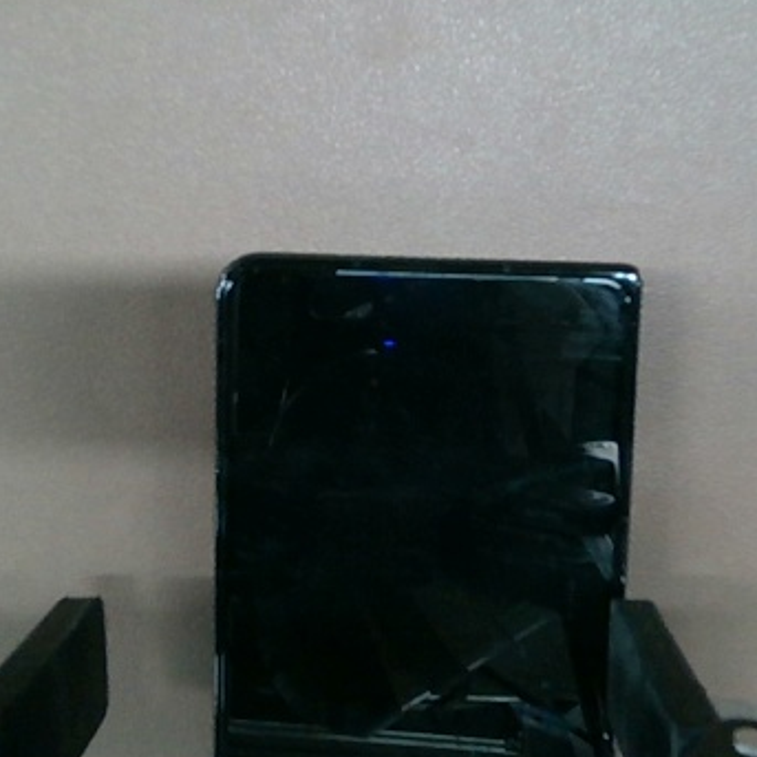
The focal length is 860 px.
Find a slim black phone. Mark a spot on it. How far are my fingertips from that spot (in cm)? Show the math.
Where the fingertips would meet: at (359, 619), depth: about 16.4 cm
Slim black phone: at (422, 491), depth: about 14.4 cm
Ahead = object depth - fingertip depth = 14.4 - 16.4 = -2.0 cm
Right of the fingertips: about 1.2 cm
Down from the fingertips: about -3.0 cm
Total distance = sqrt(ahead^2 + right^2 + down^2) = sqrt((-2.0)^2 + 1.2^2 + (-3.0)^2) = 3.8 cm
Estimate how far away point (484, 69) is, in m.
0.148
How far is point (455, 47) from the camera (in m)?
0.148
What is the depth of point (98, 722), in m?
0.147
